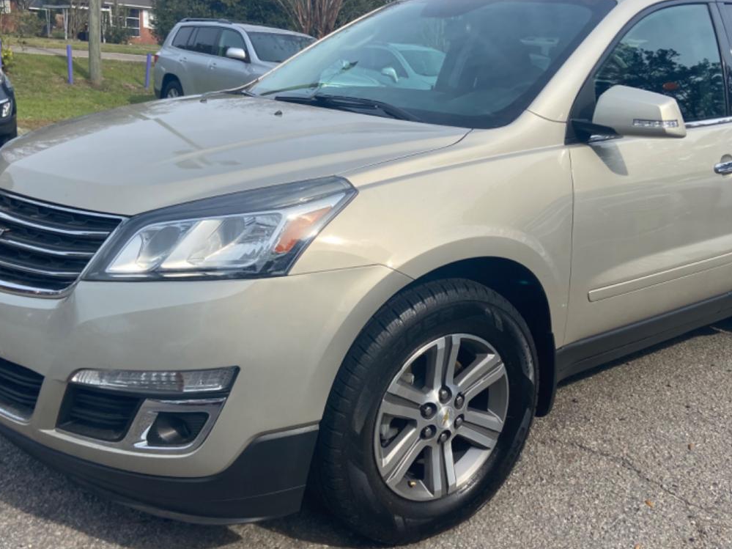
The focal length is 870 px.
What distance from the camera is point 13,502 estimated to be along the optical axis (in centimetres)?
291

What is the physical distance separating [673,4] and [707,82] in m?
0.37

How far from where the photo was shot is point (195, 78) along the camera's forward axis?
43.9 ft

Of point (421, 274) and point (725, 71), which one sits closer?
point (421, 274)

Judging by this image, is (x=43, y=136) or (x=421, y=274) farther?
(x=43, y=136)

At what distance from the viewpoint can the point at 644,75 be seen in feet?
11.0

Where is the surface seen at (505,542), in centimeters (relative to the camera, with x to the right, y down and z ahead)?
(45, 86, 277)

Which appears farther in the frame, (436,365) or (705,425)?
(705,425)

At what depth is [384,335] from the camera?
2455mm

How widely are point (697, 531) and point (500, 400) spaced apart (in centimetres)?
79

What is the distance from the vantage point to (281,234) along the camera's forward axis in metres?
2.33

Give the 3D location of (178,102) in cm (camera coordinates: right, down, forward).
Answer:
(-78, -72, 368)

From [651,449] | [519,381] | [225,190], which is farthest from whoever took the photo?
[651,449]

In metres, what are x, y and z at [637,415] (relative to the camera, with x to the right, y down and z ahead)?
(1.18, 0.61, 3.73)

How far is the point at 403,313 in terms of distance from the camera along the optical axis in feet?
8.20

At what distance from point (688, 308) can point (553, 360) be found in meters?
0.93

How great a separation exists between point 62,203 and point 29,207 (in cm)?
19

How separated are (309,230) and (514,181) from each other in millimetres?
794

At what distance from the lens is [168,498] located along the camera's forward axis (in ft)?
7.86

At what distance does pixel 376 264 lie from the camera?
2.41m

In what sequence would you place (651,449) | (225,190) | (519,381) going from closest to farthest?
(225,190), (519,381), (651,449)

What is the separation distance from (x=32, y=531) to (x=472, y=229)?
1634mm

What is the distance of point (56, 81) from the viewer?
18.0 meters
